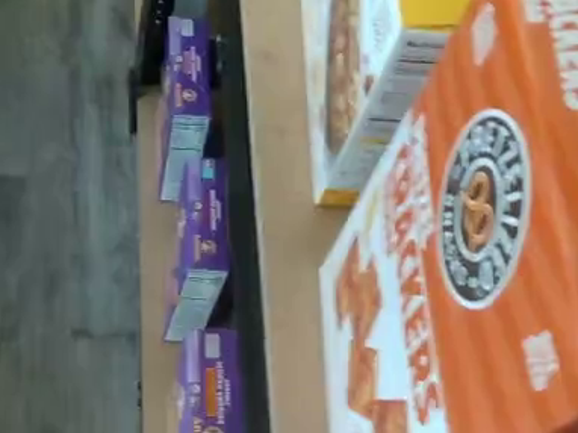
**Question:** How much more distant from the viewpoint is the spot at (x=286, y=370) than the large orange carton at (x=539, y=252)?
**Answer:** 18.4 centimeters

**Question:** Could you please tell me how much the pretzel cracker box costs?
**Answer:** I'm afraid the price of the cracker box can't be determined from this photo.

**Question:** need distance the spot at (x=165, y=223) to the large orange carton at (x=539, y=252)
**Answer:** 98.9 centimeters

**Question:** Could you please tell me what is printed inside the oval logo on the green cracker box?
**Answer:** The cracker box is actually orange; its logo shows a pretzel.

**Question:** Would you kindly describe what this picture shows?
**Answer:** The picture shows an orange box of crackers close to the camera, part of another box with yellow edges, and a row of purple boxes on a lower surface above a grey floor.

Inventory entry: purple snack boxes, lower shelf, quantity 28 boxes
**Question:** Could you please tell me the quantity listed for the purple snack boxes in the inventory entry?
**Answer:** 28 boxes.

